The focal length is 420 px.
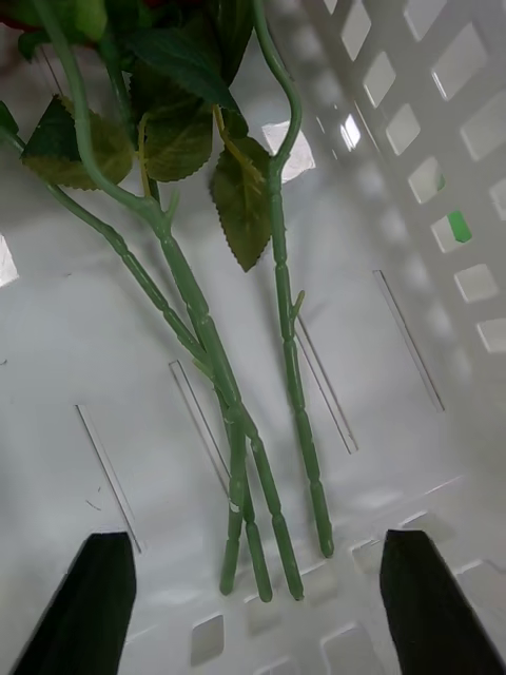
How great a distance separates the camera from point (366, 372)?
0.196m

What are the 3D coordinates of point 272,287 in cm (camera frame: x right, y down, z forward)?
(1.2, -2.4, 19.6)

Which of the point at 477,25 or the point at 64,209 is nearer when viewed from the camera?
the point at 477,25

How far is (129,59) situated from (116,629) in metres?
0.195

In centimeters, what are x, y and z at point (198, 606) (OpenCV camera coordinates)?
(-2.2, 11.8, 18.1)

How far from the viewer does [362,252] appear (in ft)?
0.653

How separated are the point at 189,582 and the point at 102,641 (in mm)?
107

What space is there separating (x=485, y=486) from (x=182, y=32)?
0.734 ft

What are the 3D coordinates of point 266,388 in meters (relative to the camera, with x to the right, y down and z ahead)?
(0.009, 0.023, 0.193)

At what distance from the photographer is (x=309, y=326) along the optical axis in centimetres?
19.6

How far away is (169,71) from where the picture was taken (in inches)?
5.55

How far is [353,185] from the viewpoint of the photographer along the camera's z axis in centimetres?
20.1

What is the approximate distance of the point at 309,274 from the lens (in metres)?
0.197

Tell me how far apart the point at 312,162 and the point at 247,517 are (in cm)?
17.0

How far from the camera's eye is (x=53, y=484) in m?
0.185

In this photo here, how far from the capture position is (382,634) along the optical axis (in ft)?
0.452

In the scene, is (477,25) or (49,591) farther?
(49,591)

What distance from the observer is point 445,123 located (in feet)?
0.520

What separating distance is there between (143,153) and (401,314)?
134mm

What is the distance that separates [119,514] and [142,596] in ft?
0.124
